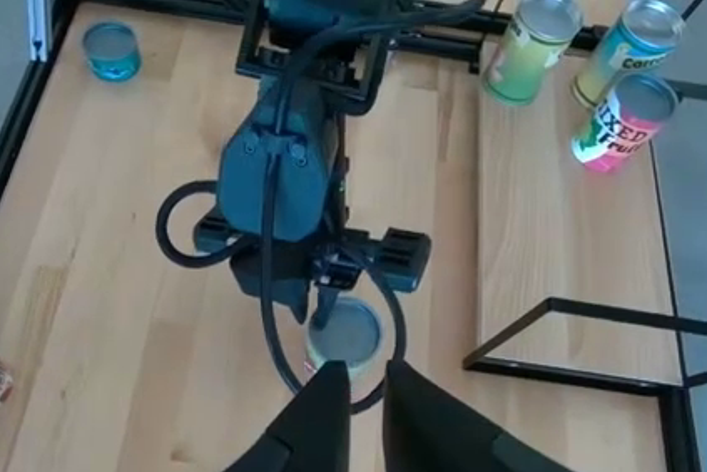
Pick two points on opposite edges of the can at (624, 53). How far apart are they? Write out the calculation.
Real span ≈ 5.8 cm
Opposite edges: (603, 37), (647, 71)
Apparent span = √((647 − 603)² + (71 − 37)²) = 56 px
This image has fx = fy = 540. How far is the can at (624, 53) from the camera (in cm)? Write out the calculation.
Distance from the camera = focal length × real span / apparent span = 540 × 5.8 / 56 = 55.9 cm
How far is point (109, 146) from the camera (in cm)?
61.8
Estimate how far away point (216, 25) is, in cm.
70.0
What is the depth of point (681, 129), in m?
1.836
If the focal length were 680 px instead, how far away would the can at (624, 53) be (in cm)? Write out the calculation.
Distance from the camera = focal length × real span / apparent span = 680 × 5.8 / 56 = 70.4 cm
